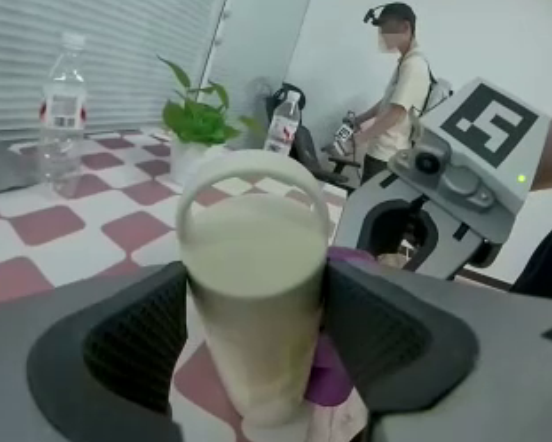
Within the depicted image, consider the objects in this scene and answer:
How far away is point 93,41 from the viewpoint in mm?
413

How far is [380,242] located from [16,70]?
2.043ft

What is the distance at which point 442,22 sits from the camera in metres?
1.456

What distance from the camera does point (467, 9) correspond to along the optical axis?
1383 millimetres

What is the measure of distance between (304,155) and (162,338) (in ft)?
5.098

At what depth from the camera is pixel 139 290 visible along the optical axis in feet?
0.243

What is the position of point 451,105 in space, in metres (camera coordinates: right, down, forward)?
(0.136, -0.078, 0.171)

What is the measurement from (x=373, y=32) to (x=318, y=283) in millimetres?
2110

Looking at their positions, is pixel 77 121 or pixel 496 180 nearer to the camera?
pixel 496 180

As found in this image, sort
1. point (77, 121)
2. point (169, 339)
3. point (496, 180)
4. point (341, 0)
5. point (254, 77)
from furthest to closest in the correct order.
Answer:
point (341, 0)
point (254, 77)
point (77, 121)
point (496, 180)
point (169, 339)

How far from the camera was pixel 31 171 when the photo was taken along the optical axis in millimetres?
329

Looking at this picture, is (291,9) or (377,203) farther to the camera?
(291,9)

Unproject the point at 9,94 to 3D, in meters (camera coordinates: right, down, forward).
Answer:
(-0.492, -0.189, 0.320)

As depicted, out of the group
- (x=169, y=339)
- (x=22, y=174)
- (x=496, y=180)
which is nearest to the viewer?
(x=169, y=339)

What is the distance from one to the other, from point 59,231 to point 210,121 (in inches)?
11.93

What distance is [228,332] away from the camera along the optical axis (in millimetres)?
108

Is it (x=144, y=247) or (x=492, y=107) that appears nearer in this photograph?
(x=492, y=107)

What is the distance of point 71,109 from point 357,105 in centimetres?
188.2

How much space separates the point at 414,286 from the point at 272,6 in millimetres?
1451

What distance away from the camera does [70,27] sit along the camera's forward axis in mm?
346

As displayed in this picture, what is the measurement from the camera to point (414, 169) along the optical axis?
18.9cm

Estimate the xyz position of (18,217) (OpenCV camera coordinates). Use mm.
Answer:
(-319, 21, 263)

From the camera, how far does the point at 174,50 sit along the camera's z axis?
65.5 centimetres
